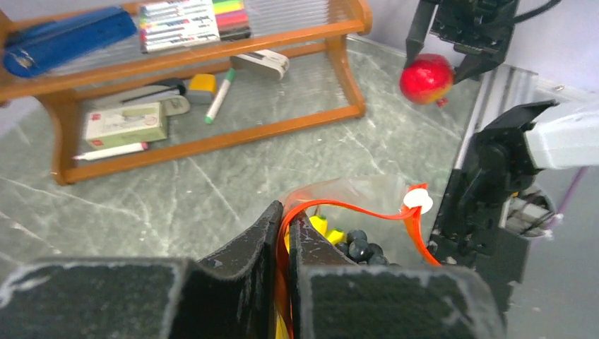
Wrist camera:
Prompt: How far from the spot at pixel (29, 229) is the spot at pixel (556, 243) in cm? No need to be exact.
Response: about 76 centimetres

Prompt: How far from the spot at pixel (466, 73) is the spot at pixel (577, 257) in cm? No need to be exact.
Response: about 29 centimetres

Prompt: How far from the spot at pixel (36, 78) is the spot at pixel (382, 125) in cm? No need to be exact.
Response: about 49 centimetres

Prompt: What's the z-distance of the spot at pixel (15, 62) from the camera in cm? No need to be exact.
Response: about 36 centimetres

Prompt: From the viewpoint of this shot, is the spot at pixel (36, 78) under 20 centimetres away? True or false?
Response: false

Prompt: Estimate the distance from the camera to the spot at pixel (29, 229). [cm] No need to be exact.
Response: about 44 centimetres

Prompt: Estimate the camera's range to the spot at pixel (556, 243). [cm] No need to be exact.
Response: about 42 centimetres

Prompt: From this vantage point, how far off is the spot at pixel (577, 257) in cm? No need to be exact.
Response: about 41 centimetres

